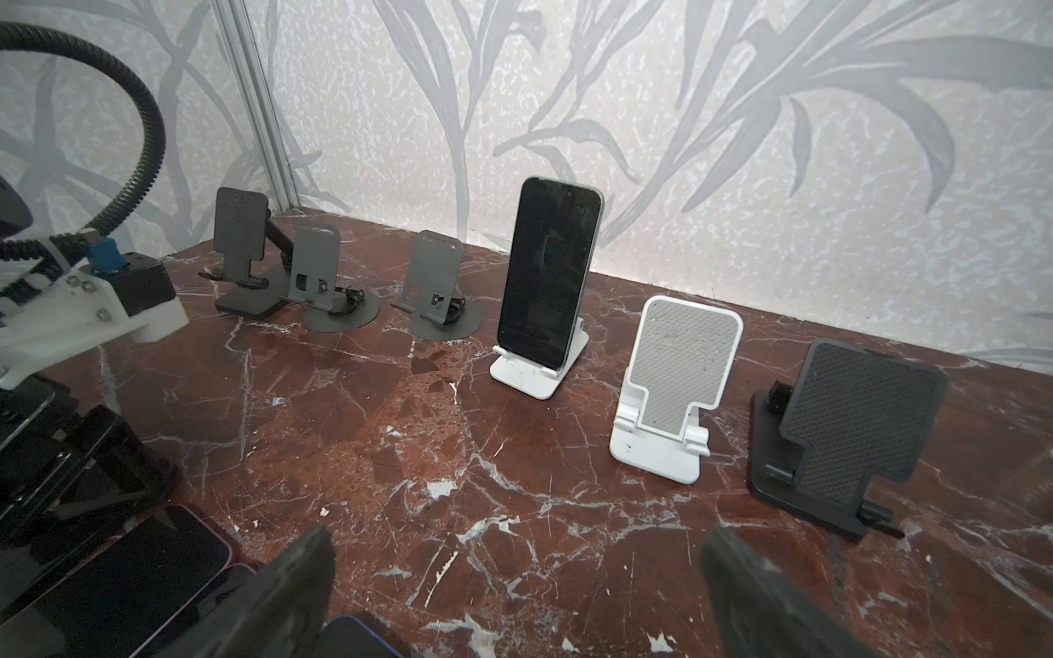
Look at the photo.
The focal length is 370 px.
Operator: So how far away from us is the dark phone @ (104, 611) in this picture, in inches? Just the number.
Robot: 7.9
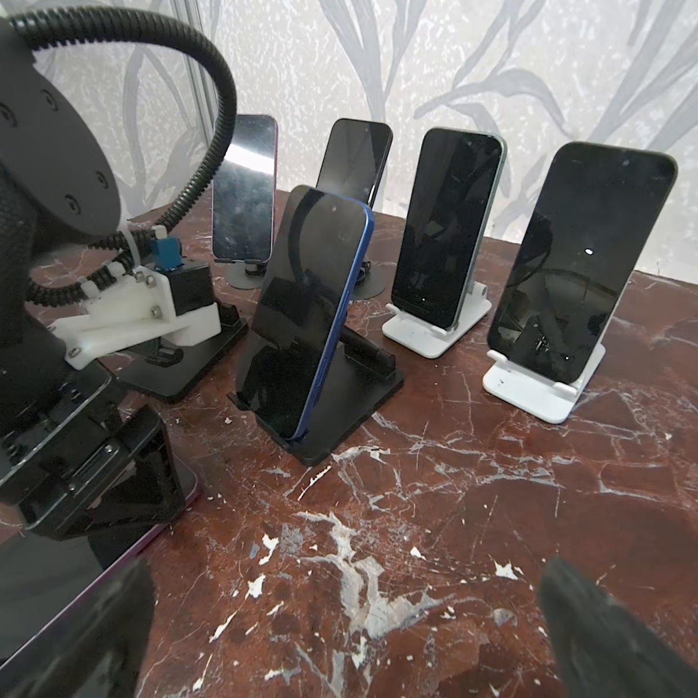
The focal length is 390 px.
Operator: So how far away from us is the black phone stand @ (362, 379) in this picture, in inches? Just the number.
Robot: 13.3
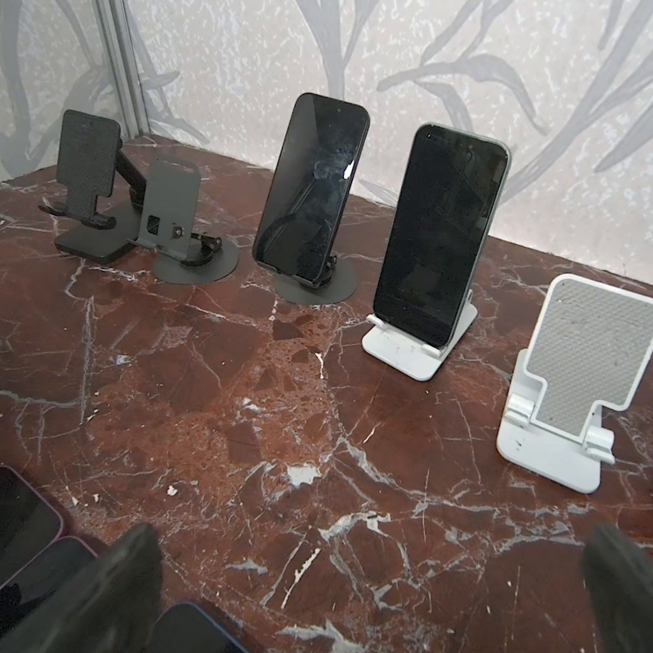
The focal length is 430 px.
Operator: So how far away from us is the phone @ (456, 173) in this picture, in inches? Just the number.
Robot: 11.7
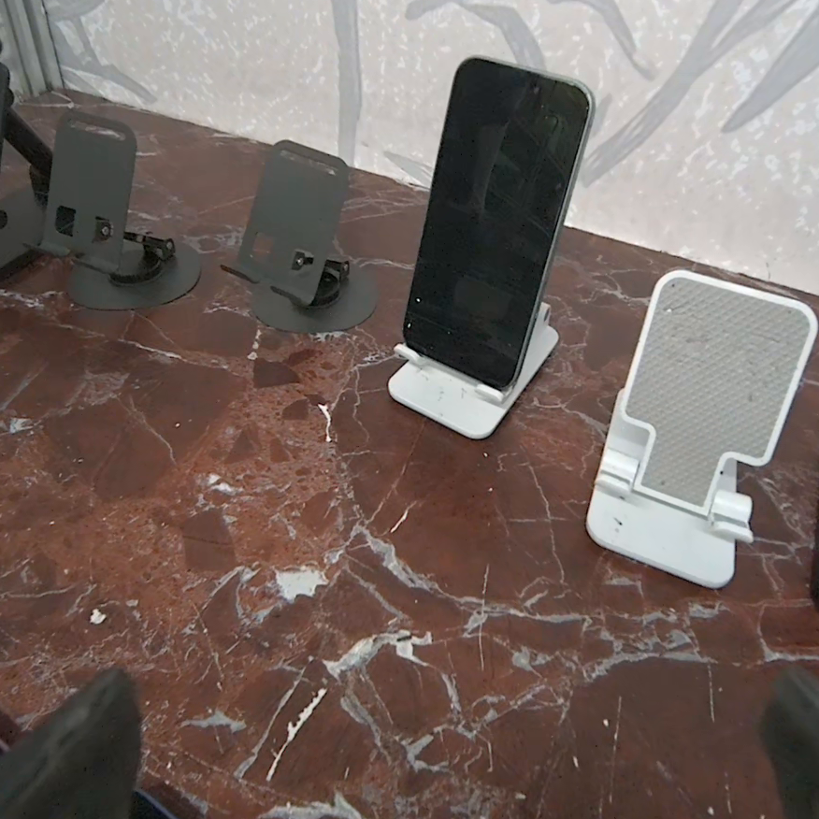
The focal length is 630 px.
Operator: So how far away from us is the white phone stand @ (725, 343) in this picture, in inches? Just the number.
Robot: 10.6
